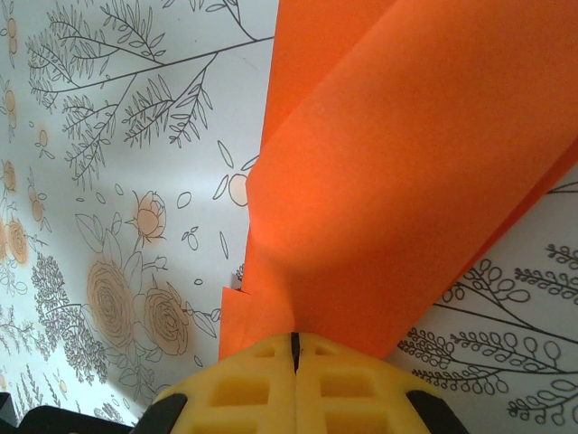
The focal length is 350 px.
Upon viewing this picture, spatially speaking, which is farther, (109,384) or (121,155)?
(109,384)

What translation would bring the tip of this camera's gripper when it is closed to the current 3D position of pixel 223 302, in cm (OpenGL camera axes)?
(-2.2, 0.9, -1.7)

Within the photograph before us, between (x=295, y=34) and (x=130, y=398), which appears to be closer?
(x=295, y=34)

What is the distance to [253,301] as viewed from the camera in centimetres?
10.1

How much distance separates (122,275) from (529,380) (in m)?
0.140

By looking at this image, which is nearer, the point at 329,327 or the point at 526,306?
the point at 526,306

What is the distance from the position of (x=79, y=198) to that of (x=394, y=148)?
0.478 feet

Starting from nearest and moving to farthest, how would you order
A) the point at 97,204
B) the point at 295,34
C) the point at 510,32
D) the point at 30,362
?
1. the point at 510,32
2. the point at 295,34
3. the point at 97,204
4. the point at 30,362

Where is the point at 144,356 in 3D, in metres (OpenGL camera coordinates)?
(-0.061, -0.058, -0.145)

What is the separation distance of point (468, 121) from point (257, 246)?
5.8cm

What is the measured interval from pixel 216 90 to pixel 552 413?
0.349 ft

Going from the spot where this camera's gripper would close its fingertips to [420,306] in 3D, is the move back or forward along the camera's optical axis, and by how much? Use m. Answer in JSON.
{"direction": "back", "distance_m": 0.018}

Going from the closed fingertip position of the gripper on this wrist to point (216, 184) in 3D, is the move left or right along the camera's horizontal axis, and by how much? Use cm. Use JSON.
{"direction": "left", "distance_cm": 2.4}

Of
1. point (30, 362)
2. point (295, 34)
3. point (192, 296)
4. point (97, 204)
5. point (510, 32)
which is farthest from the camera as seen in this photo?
point (30, 362)

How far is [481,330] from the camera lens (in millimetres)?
69

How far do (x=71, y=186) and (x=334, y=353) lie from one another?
0.146 meters

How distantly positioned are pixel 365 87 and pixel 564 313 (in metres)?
0.055

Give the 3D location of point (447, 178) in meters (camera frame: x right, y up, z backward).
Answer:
(0.030, 0.007, -0.067)

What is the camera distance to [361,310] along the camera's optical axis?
81 mm

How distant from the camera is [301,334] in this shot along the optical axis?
8.7 cm

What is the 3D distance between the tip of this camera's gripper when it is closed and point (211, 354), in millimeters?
40

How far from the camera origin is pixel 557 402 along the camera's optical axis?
0.063 meters

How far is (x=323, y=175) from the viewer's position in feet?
0.264

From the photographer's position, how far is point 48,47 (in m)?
0.156

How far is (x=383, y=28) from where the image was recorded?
0.069 meters

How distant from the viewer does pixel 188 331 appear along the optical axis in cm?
12.5

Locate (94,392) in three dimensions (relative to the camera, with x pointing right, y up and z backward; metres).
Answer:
(-0.101, -0.090, -0.179)
